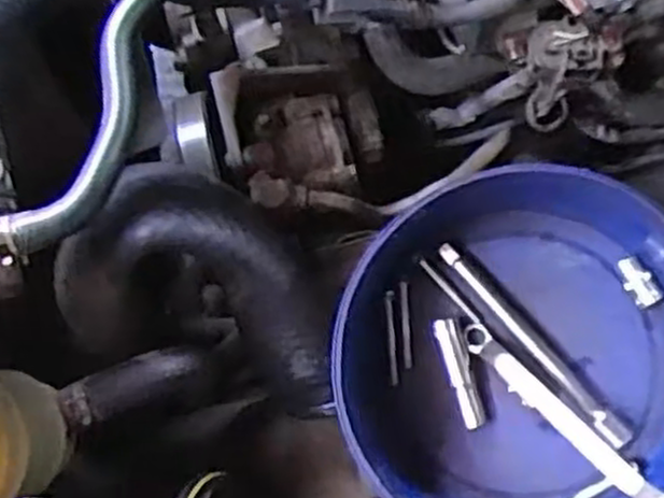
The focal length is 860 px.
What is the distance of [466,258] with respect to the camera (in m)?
0.51

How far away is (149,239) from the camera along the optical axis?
0.44m

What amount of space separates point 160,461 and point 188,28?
0.31 m

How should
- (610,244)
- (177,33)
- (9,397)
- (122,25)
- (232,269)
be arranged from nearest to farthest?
(122,25), (9,397), (232,269), (610,244), (177,33)

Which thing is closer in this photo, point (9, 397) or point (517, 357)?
point (9, 397)

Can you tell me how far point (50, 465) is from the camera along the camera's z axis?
0.42 meters

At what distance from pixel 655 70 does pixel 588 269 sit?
0.14m

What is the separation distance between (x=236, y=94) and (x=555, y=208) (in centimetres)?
21.3

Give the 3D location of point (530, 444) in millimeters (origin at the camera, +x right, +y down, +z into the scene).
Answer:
(116, 115, 507)

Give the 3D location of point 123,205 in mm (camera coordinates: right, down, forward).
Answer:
(-104, -22, 427)

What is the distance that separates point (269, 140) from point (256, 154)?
0.01 metres

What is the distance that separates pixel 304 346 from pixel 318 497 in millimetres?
114

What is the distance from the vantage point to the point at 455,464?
19.34 inches

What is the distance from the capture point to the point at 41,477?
408 millimetres

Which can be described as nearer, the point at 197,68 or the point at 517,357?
the point at 517,357

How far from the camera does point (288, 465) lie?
535 millimetres

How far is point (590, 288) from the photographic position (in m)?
0.51

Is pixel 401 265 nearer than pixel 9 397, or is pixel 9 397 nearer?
pixel 9 397

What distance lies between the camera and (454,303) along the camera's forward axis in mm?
512

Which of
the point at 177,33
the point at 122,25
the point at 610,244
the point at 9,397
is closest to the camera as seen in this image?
the point at 122,25

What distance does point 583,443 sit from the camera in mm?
447

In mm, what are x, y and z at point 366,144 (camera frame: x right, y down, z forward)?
(23, -72, 591)

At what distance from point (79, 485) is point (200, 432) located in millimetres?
110
